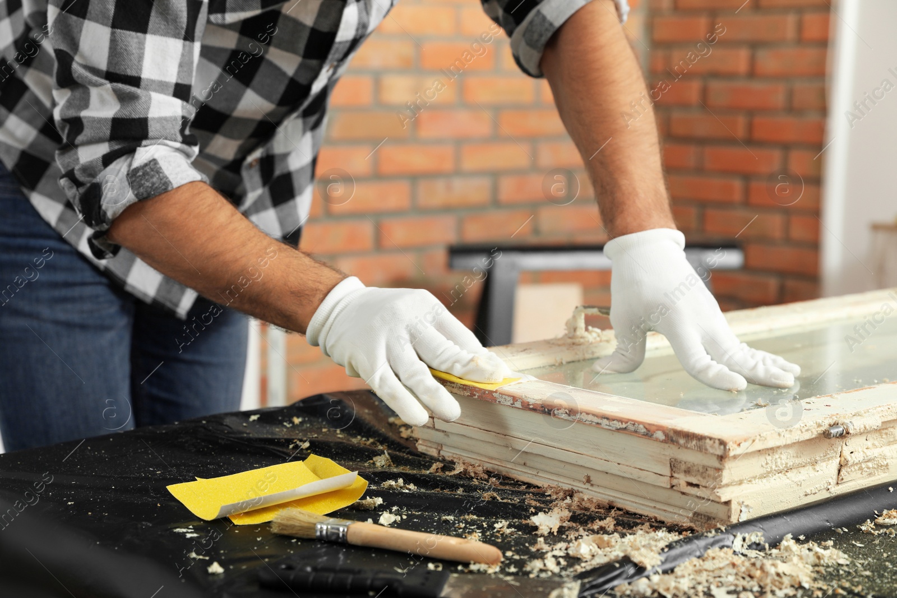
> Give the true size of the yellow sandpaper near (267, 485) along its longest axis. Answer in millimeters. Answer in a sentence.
Taking its longest dimension, the yellow sandpaper near (267, 485) measures about 173 millimeters.
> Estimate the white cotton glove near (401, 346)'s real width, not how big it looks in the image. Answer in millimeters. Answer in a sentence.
The white cotton glove near (401, 346) has a width of 110 millimeters.
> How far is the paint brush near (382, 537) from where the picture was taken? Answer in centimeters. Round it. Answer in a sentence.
The paint brush near (382, 537) appears at a camera distance of 105 centimeters.
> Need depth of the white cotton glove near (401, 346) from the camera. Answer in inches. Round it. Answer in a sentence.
From the viewpoint of this photo, the white cotton glove near (401, 346) is 49 inches away.
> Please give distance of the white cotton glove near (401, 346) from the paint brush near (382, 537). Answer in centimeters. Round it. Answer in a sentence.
The segment joining the white cotton glove near (401, 346) and the paint brush near (382, 537) has a length of 25 centimeters.
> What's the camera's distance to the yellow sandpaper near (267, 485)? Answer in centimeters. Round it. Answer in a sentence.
The depth of the yellow sandpaper near (267, 485) is 118 centimeters.
